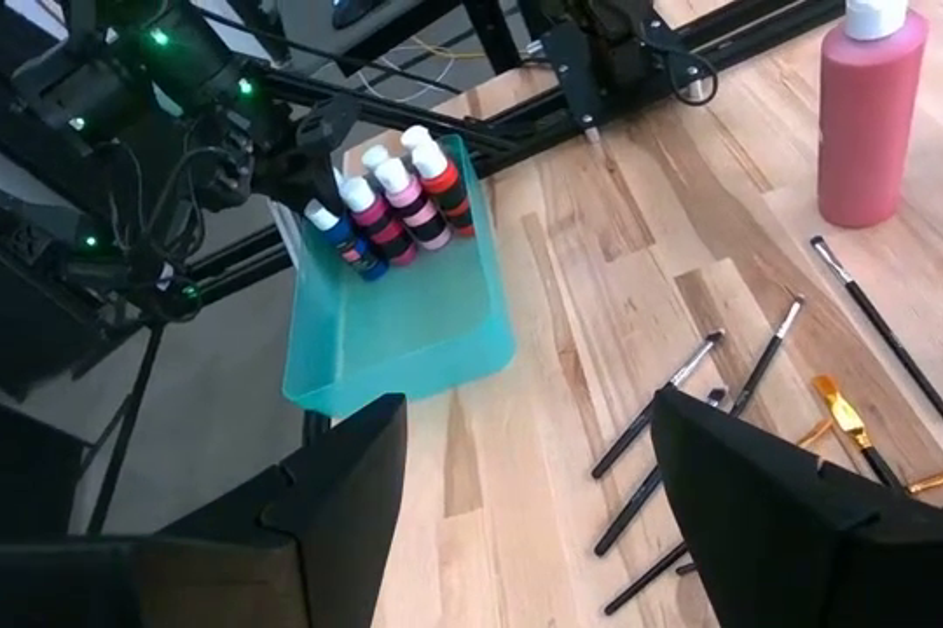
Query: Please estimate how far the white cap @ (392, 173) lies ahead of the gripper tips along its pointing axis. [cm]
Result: 42.9 centimeters.
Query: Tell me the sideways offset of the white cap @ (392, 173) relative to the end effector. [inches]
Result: 3.9 inches left.
